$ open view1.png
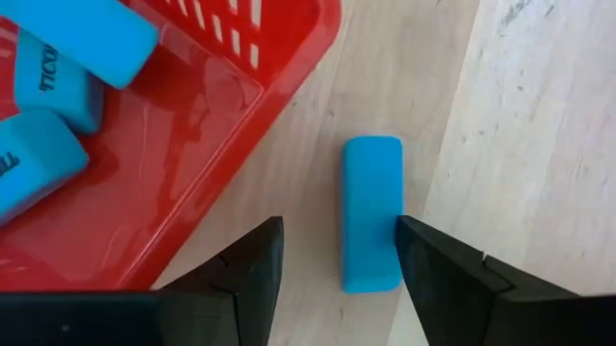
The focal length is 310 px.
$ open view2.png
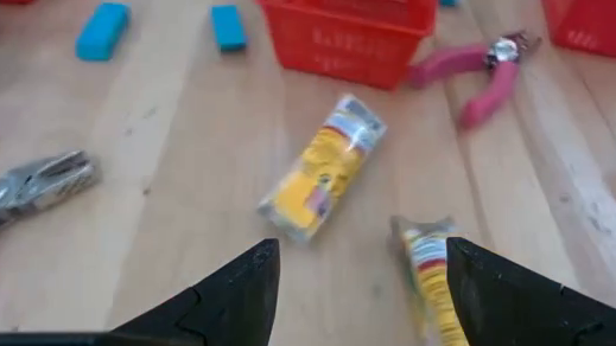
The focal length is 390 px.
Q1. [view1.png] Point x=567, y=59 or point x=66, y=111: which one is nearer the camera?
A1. point x=66, y=111

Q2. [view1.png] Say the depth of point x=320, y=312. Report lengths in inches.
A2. 4.6

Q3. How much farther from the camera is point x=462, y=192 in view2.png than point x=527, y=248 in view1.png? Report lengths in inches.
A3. 4.2

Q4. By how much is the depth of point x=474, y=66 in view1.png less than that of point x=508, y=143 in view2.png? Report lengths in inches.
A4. 5.3

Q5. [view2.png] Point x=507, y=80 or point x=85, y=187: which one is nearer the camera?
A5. point x=85, y=187

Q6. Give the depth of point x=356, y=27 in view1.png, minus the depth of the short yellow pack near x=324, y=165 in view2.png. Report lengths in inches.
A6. -3.6

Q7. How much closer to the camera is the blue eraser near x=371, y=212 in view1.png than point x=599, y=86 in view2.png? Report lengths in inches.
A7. 7.5

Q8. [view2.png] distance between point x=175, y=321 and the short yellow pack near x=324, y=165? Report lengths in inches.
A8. 6.0

